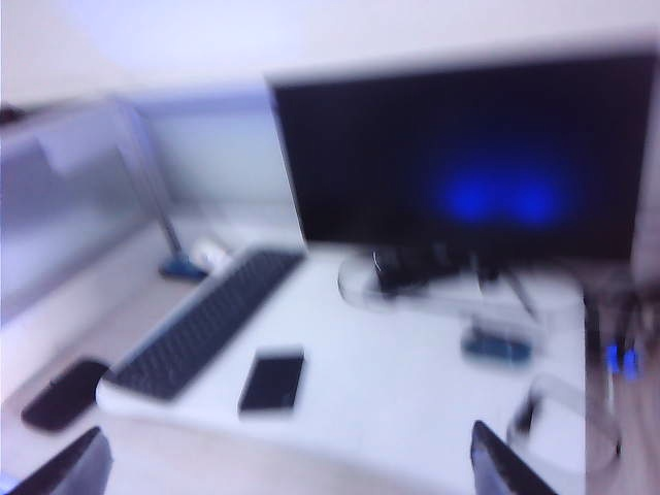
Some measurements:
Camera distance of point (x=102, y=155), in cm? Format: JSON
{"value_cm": 102.8}
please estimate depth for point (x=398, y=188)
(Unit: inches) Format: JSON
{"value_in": 30.0}
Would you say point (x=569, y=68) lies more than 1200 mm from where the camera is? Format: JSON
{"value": false}
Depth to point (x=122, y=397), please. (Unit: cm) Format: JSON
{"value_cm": 74.8}
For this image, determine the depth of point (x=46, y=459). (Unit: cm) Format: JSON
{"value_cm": 73.9}
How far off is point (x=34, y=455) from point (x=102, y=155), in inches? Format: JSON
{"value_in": 23.7}
